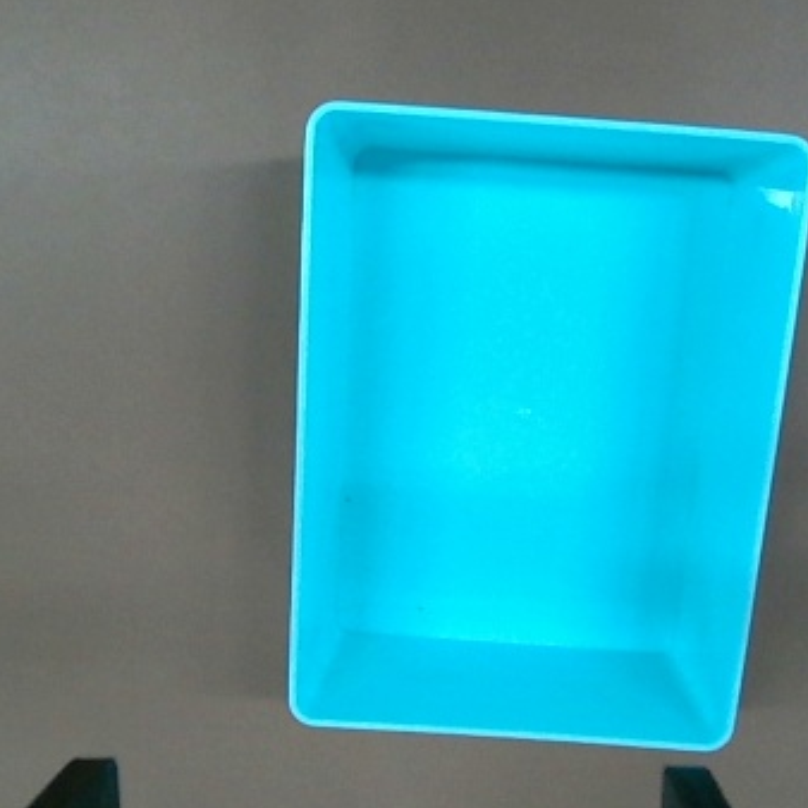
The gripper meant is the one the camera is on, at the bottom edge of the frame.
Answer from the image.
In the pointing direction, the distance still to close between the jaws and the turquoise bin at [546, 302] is 38.4cm.
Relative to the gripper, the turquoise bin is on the right.
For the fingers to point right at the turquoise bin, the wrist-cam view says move up.
